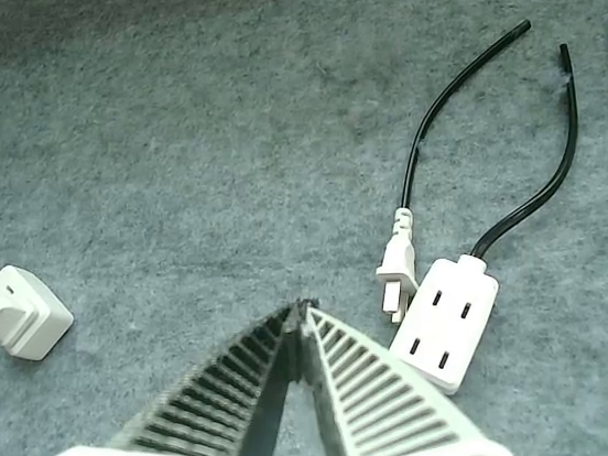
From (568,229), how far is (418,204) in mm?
66

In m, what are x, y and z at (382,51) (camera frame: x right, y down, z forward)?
(0.044, -0.099, 0.280)

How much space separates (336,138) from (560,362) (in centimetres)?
15.0

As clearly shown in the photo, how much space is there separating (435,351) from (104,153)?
0.23m

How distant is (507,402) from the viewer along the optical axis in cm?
19.4

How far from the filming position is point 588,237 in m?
0.21

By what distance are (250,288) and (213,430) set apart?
0.526 feet

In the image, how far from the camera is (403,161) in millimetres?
249

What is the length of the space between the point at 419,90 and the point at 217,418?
21.9cm

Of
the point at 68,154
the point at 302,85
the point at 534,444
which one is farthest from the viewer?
the point at 68,154

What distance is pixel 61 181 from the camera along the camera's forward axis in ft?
1.01

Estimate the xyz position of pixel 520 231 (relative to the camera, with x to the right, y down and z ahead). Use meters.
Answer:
(0.096, 0.002, 0.218)

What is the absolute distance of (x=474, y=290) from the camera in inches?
7.72

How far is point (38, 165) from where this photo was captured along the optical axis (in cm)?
32.0

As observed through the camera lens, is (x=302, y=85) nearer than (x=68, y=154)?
Yes

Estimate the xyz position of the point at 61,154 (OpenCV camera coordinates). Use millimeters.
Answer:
(-152, -46, 318)

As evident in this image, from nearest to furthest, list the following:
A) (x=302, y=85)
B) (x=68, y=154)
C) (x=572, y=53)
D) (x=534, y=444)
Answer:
(x=534, y=444) → (x=572, y=53) → (x=302, y=85) → (x=68, y=154)

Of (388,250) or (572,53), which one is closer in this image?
(388,250)

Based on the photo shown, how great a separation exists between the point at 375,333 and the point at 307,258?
5.0 cm

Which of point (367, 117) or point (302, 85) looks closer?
point (367, 117)

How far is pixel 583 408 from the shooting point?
0.19m

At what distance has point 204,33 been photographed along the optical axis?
0.33 metres

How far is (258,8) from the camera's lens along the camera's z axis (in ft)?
1.05
